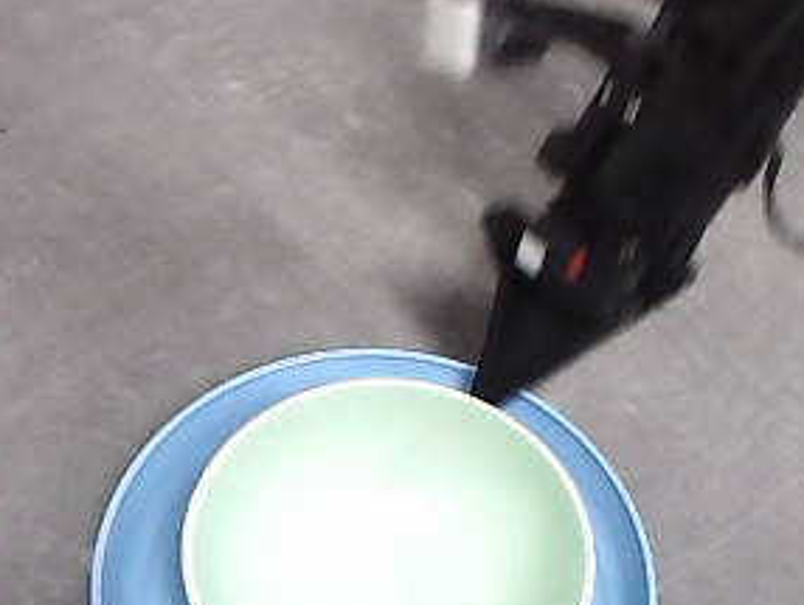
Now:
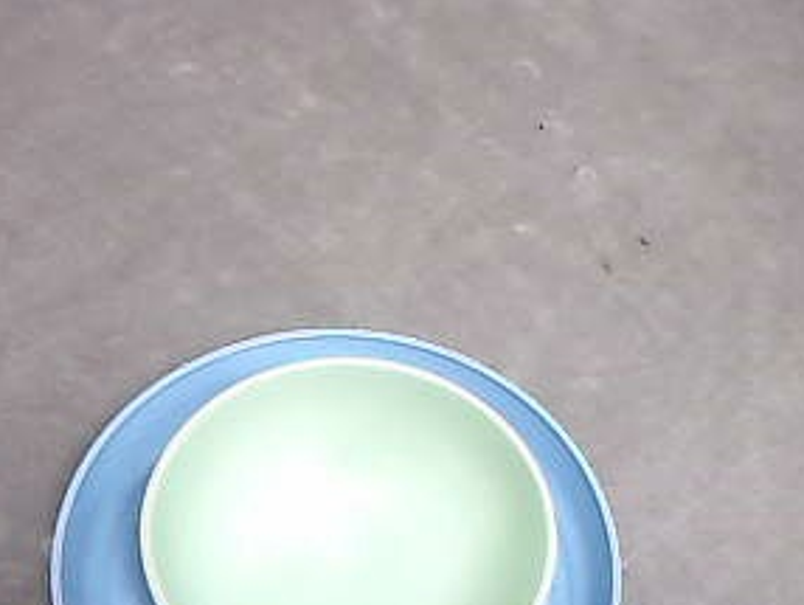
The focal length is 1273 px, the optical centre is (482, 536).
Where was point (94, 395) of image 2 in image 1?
[136, 409]
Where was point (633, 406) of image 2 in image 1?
[671, 432]
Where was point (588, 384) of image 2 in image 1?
[627, 408]
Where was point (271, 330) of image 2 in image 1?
[312, 348]
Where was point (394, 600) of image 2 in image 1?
out of view
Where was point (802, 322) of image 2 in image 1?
out of view
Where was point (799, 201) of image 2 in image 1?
out of view
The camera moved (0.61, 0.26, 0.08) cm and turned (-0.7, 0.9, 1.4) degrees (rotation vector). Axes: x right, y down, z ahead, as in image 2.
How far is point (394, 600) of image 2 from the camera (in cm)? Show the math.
Match in image 1: out of view, so can't triangulate
Depth by eye ≈ 46.2 cm
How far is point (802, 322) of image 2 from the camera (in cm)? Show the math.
Match in image 1: out of view, so can't triangulate
Depth by eye ≈ 56.8 cm
